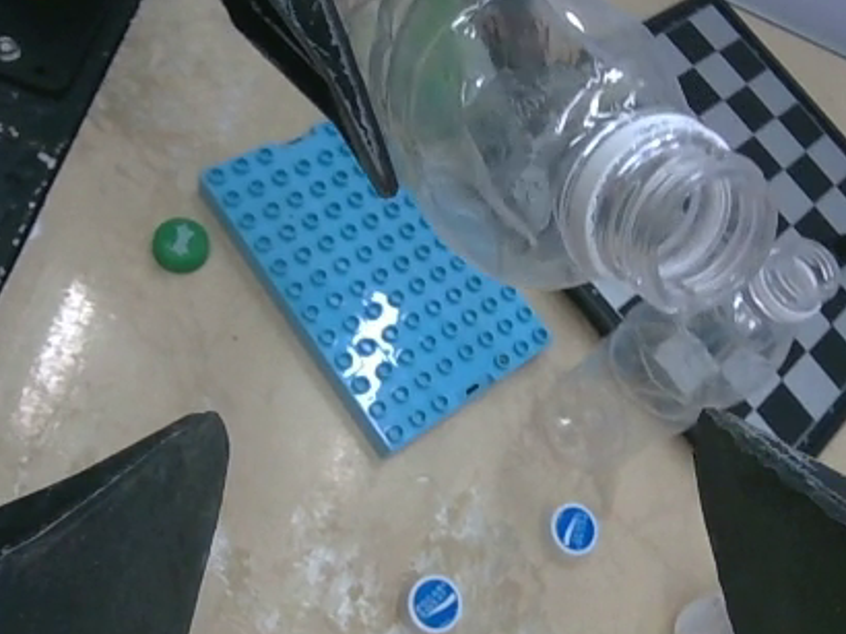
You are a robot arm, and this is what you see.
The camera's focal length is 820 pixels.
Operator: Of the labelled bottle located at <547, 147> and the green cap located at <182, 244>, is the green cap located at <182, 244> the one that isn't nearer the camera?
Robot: yes
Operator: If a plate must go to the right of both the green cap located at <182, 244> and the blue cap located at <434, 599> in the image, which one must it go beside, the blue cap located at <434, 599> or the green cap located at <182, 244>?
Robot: the blue cap
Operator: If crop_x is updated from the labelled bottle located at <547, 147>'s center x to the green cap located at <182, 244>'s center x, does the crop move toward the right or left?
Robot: left
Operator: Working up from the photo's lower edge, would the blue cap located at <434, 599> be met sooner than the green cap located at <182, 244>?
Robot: yes
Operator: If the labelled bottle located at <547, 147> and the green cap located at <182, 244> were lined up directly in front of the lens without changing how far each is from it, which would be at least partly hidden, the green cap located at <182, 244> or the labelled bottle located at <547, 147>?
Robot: the green cap
